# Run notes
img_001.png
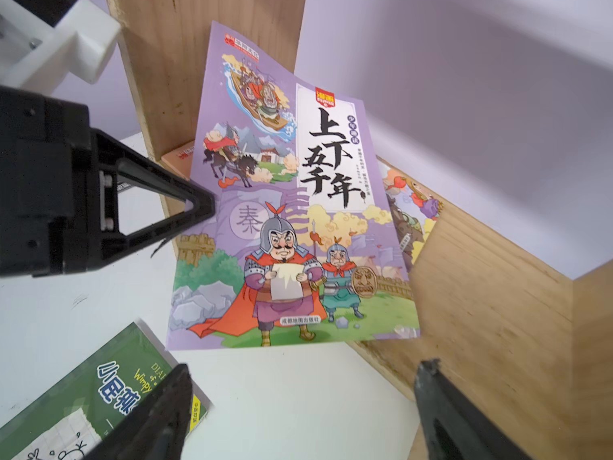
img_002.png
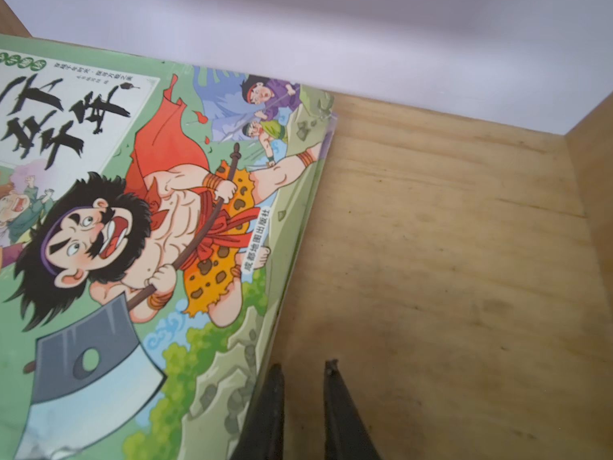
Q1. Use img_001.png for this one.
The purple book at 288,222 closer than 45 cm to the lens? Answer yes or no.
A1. yes

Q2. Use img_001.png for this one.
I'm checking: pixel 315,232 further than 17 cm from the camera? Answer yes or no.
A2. yes

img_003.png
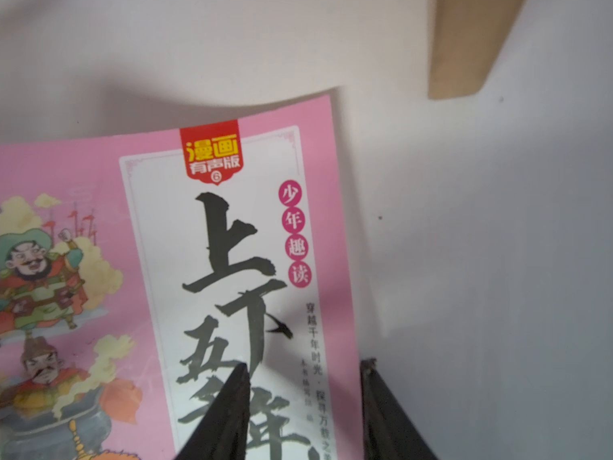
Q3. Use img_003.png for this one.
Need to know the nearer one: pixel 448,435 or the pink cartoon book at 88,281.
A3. Pixel 448,435 is the nearer one.

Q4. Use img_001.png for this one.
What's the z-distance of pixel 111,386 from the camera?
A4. Maybe 31.3 cm.

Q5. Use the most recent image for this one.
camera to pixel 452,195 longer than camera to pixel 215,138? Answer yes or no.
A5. no

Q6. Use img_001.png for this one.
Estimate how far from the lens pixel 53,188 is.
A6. It's about 10.3 cm away.

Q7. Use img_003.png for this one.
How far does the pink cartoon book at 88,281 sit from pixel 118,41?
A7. That's roughly 10.6 cm.

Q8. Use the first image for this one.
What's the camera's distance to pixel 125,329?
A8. I'd estimate 35.1 cm.

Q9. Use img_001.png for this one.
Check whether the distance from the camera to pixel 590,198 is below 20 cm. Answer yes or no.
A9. no

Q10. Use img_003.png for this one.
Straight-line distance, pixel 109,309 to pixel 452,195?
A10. It comes to 13.2 cm.

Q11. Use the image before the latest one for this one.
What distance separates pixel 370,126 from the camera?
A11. It's roughly 15.9 cm from the lens.

